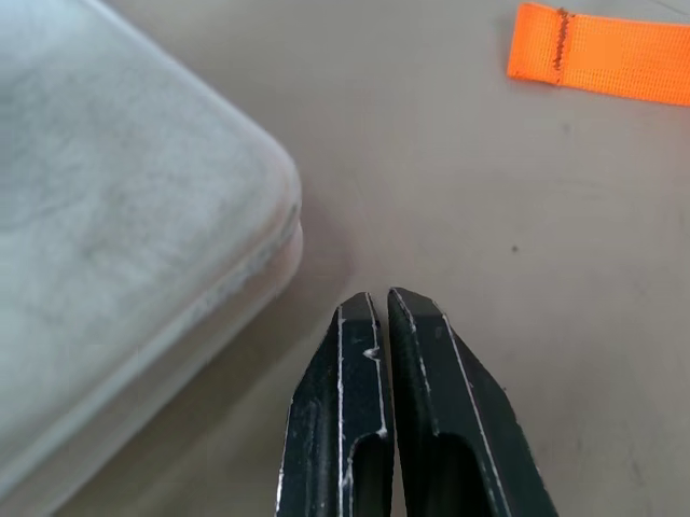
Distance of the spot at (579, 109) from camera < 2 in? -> No.
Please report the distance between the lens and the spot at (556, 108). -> Around 5.2 in.
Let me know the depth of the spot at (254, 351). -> Around 3.6 in.
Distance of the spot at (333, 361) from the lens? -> Around 2.7 in.
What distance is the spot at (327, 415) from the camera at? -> Around 2.4 in.
